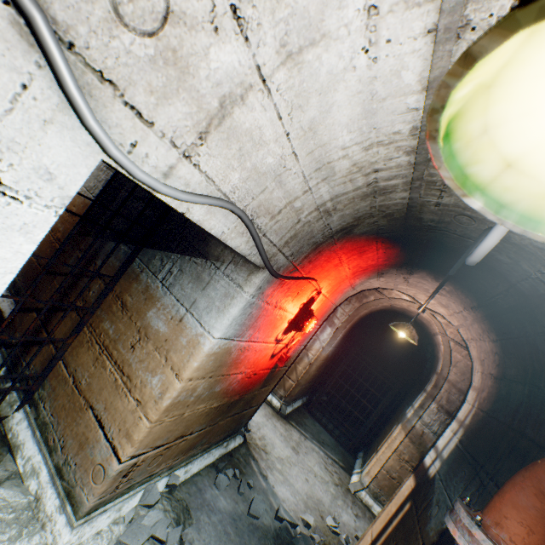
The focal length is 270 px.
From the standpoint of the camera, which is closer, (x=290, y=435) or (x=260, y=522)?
(x=260, y=522)

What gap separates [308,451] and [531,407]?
3.88 meters

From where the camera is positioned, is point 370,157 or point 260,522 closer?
point 370,157

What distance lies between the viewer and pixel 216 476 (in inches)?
115

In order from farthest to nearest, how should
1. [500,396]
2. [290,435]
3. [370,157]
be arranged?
[290,435] > [500,396] > [370,157]

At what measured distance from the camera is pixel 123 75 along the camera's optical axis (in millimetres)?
615

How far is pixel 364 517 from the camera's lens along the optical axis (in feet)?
13.4

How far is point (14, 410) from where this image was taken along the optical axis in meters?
2.09

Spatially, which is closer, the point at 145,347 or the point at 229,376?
the point at 145,347

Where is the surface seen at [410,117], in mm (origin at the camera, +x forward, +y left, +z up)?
(1021, -518, 582)

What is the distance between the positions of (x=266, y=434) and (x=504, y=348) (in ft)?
11.4

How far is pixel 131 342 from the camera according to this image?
191cm

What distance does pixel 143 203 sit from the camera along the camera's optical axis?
225 centimetres

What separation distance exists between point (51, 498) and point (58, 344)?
1.02 meters

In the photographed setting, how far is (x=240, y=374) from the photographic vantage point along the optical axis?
239 centimetres

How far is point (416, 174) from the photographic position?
4.31 ft

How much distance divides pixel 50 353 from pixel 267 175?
2303mm

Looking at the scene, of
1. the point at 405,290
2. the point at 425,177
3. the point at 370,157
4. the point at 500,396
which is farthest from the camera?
the point at 405,290

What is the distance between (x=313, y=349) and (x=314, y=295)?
308 centimetres

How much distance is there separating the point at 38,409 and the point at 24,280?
1.76 m

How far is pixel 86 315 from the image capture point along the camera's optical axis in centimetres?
206

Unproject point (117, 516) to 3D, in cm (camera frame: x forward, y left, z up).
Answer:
(196, 111, -175)

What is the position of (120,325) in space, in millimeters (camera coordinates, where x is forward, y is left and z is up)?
(1987, 1109, -388)
